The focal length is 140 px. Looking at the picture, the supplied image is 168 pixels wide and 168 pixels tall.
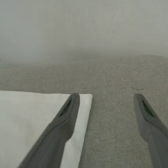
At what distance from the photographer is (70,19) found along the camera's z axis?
0.319 metres

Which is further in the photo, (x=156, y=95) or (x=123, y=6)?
(x=123, y=6)

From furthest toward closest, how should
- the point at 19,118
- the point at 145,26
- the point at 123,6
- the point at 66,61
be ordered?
the point at 66,61 → the point at 145,26 → the point at 123,6 → the point at 19,118

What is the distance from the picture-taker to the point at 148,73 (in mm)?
259

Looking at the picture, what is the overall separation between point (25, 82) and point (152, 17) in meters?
0.312

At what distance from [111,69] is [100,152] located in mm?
152

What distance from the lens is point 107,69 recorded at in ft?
0.913

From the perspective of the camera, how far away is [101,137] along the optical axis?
19.4 cm

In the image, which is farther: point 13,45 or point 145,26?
point 13,45

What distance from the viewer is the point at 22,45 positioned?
0.382 meters

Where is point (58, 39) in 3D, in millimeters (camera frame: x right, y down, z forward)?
(-62, -112, 365)

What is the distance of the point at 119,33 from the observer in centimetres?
34.9

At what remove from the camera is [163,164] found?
59 millimetres

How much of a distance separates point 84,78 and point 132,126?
0.396 feet

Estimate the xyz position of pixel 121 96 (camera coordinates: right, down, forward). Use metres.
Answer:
(0.062, 0.022, 0.231)

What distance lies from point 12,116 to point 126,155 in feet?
0.568

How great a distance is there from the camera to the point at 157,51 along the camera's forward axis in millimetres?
400
